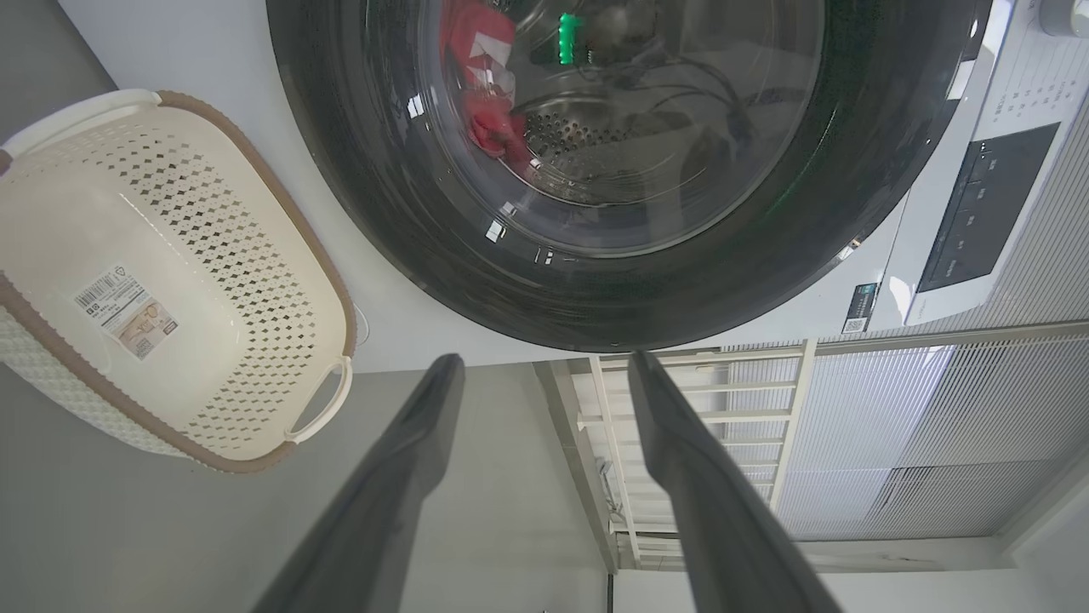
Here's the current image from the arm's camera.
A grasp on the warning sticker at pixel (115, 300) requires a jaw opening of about 5.2 cm.
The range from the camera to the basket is 44.0 cm.
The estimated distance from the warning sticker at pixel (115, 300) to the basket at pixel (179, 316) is 6.3 cm.
